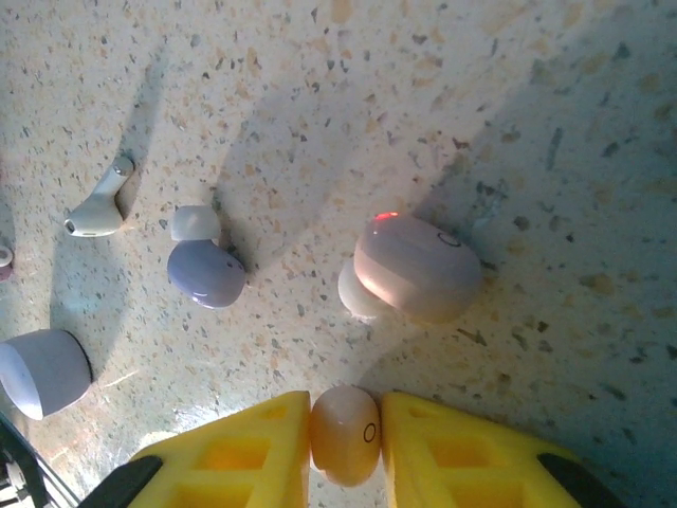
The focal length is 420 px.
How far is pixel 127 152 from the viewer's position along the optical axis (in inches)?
5.03

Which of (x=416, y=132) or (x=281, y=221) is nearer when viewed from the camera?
(x=416, y=132)

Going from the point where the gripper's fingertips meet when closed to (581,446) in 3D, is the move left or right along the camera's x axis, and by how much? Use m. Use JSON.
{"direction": "right", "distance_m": 0.039}

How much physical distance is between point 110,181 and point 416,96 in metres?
0.10

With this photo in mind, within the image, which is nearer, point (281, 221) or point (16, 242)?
point (281, 221)

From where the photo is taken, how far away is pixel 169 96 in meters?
0.11

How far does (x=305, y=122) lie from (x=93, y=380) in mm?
191

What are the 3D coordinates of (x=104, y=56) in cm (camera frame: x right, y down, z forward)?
(-7.0, -5.9, 12.1)

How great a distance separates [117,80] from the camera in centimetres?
12.0

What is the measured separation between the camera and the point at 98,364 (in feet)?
0.64

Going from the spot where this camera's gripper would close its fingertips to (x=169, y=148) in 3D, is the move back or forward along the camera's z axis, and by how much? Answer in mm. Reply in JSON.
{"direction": "forward", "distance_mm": 21}

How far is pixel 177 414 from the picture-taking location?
0.16 m

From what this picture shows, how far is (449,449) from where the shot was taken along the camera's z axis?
7.1cm

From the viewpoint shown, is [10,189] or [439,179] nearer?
[439,179]

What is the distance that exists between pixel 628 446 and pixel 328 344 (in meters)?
0.06

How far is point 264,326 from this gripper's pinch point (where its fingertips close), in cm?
3.2

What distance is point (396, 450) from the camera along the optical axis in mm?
73

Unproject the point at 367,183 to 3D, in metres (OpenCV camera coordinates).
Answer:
(0.005, -0.014, 0.079)

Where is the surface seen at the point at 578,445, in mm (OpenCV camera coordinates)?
(40, 31, 69)

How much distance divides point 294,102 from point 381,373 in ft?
0.20

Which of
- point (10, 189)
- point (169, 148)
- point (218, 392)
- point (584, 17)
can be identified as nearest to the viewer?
point (584, 17)

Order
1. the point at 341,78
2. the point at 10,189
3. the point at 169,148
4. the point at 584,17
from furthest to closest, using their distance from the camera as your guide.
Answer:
the point at 10,189, the point at 169,148, the point at 341,78, the point at 584,17

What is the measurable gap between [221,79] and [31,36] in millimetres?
103

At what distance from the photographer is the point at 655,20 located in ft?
0.16

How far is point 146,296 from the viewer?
0.15 metres

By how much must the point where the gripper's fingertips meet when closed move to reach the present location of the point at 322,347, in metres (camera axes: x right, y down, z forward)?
(-0.006, -0.013, 0.007)
